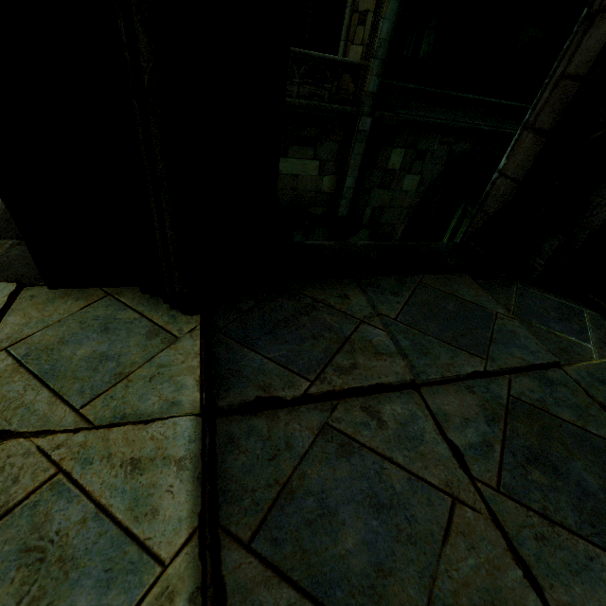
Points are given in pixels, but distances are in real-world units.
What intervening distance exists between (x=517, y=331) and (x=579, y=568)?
123 cm

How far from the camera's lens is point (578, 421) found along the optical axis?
152 centimetres

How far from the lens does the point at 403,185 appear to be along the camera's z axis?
1243cm

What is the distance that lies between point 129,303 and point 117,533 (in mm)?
1057

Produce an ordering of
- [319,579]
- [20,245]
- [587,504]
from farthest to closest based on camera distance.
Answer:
[20,245] → [587,504] → [319,579]

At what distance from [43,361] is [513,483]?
79.3 inches

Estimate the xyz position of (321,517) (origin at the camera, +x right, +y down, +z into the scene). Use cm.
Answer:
(6, 74, 105)

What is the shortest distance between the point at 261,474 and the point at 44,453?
0.73 meters

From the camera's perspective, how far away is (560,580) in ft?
3.31

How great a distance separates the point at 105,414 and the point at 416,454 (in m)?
1.24

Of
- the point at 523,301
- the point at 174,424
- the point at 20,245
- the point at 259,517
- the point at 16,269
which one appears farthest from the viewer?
the point at 523,301

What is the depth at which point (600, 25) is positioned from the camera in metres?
2.13

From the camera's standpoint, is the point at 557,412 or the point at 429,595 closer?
the point at 429,595

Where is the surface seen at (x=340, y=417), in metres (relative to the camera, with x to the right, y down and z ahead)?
(0.17, 0.51, 1.34)

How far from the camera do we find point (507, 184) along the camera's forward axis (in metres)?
2.83

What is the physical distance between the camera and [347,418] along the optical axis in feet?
4.42

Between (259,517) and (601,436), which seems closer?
(259,517)

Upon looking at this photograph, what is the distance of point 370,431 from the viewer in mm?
1315

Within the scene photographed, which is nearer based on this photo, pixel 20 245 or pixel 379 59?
pixel 20 245

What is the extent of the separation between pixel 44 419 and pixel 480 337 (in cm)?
217

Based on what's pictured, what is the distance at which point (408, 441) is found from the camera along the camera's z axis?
130 cm

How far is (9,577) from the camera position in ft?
2.55

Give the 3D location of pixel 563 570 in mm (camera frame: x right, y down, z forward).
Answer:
(890, 912, 1033)
